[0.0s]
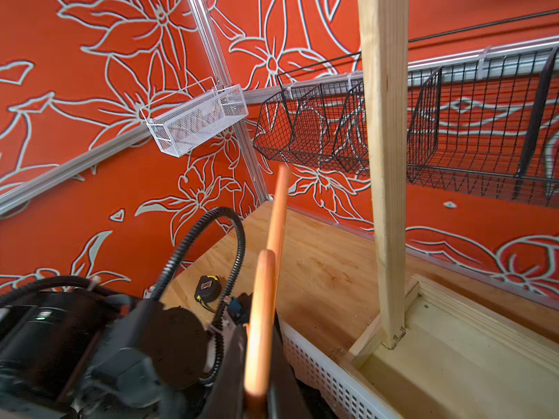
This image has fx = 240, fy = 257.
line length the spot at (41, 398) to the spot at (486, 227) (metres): 0.678
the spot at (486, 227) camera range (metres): 0.501
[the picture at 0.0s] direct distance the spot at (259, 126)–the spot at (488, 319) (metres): 0.700
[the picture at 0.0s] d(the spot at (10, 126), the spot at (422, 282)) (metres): 0.924
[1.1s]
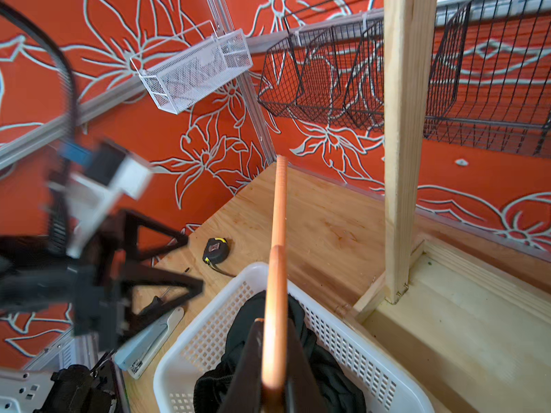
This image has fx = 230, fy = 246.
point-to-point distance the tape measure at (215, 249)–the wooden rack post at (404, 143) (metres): 0.551
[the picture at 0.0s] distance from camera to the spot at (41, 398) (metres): 0.162
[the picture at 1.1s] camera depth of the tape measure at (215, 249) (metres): 0.663
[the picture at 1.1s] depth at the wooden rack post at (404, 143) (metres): 0.236
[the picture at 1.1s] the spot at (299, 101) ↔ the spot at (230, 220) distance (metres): 0.412
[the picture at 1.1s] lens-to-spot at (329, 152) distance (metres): 0.725
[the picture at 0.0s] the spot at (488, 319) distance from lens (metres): 0.432
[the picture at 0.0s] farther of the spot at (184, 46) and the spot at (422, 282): spot at (184, 46)
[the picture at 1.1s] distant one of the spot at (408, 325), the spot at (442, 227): spot at (442, 227)
